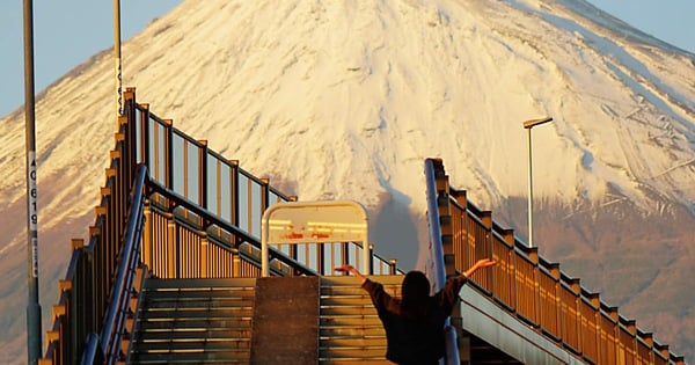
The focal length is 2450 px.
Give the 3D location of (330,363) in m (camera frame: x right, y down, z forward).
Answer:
(-0.15, 1.59, 21.55)

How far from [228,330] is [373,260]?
20.0 meters

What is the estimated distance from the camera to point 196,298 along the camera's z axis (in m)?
23.1

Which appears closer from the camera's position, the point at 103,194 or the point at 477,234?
the point at 103,194

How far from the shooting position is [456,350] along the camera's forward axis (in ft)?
62.7

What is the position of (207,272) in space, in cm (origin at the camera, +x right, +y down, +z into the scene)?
(-171, 111, 2995)

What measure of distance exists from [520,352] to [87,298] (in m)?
9.10

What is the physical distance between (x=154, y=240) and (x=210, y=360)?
6.86 m

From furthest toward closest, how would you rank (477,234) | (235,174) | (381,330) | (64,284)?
(235,174)
(477,234)
(381,330)
(64,284)

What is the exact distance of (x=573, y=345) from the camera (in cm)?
3266

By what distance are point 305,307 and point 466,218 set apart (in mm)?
4577

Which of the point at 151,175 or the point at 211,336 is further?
the point at 151,175

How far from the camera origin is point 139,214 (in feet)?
80.9

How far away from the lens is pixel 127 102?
2661 centimetres

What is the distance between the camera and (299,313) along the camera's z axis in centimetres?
2239

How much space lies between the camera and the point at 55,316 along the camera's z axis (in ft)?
60.1

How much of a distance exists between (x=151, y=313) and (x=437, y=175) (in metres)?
3.81

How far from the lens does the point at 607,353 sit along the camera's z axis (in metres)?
35.2

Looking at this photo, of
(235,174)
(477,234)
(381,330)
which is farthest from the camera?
(235,174)

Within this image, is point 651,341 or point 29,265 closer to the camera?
point 29,265

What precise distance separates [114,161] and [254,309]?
2.43m

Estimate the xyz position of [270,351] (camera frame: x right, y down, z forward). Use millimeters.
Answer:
(-675, 1482, 21438)
